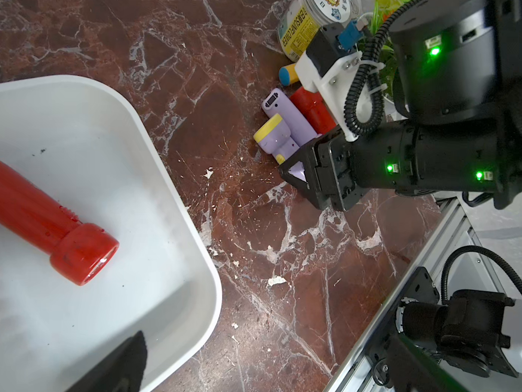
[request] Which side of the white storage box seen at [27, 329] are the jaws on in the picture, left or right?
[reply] Right
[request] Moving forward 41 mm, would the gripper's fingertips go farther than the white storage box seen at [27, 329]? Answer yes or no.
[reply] No
